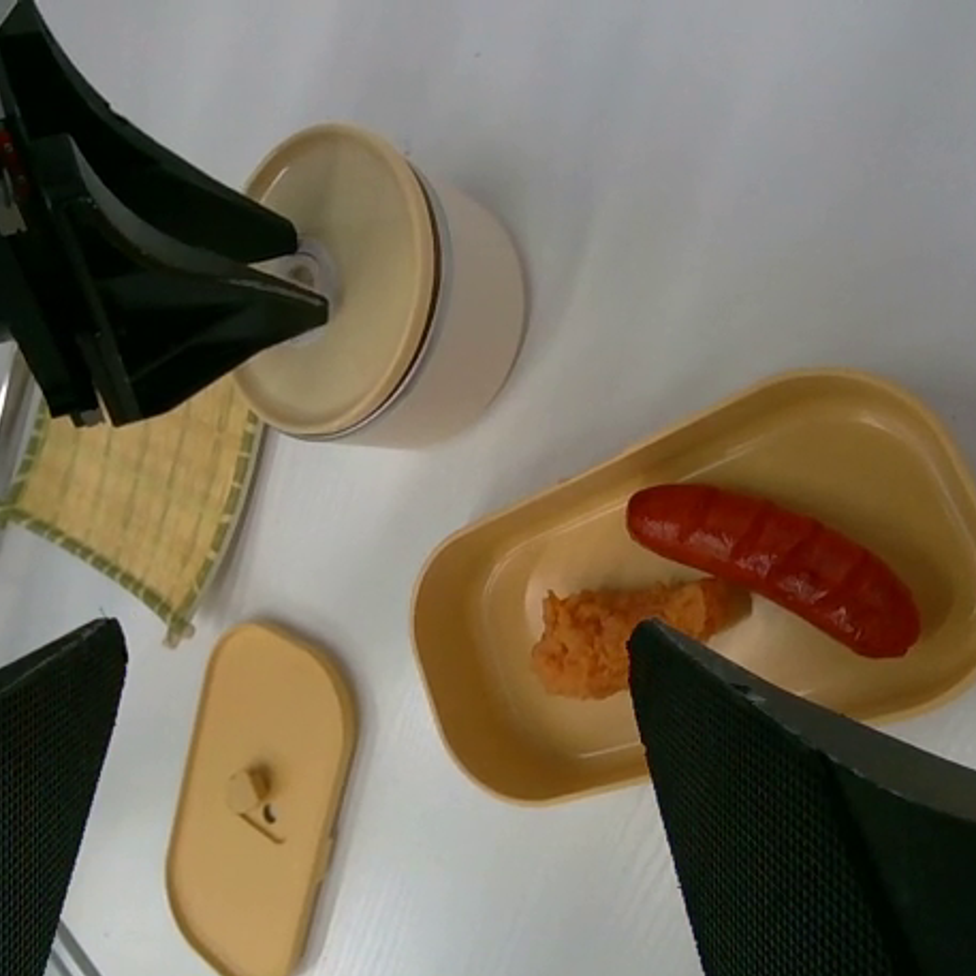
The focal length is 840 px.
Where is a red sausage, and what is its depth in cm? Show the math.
Position in the image: (742, 539)
Endpoints: (644, 491), (919, 627)
Size in pixels = √((919 − 644)² + (627 − 491)²) = 307 px
Actual size ≈ 8.9 cm
Distance from the camera = focal length × actual size ÷ size in pixels = 840 × 8.9 ÷ 307 = 24.4 cm
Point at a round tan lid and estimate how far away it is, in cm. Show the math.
Position in the image: (347, 191)
Endpoints: (329, 432), (347, 127)
Size in pixels = √((347 − 329)² + (432 − 127)²) = 306 px
Actual size ≈ 10.8 cm
Distance from the camera = focal length × actual size ÷ size in pixels = 840 × 10.8 ÷ 306 = 29.6 cm
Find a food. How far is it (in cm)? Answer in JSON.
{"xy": [579, 660], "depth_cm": 28.3}
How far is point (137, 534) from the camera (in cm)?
49.1
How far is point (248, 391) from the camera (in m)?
0.345
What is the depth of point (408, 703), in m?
0.374
